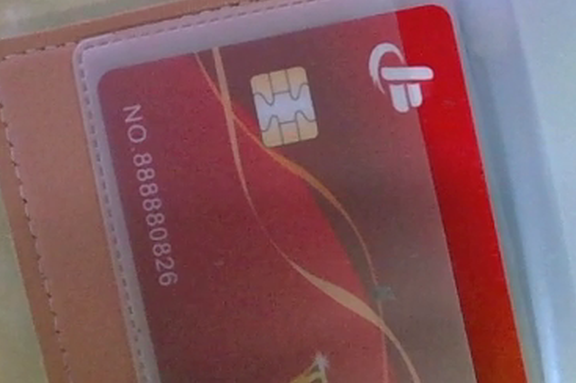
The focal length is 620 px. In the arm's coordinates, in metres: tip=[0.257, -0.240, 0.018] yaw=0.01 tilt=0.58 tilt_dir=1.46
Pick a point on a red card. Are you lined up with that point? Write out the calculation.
Red card: at (300, 299)
Going straight down, the gripper lands at: (291, 349)
Gap right in the image: about 0.002 m
Gap up in the image: about 0.008 m
Image right, in the arm's axes = (cos(yaw), sin(yaw)) = (cos(0.01), sin(0.01)) = (1.000, 0.010)
Image up, in the arm's axes = (-sin(yaw), cos(yaw)) = (-0.010, 1.000)
Move = gap right * image right + gap up * image up = 0.002 * (1.000, 0.010) + 0.008 * (-0.010, 1.000) = (0.002, 0.008) m
New position = tip + move = (0.257, -0.240) + (0.002, 0.008) = (0.259, -0.232) m
Length of the move = sqrt(0.002^2 + 0.008^2) = 0.008 m
Lined up (within 0.02 m)? 0.008 < 0.02, so yes
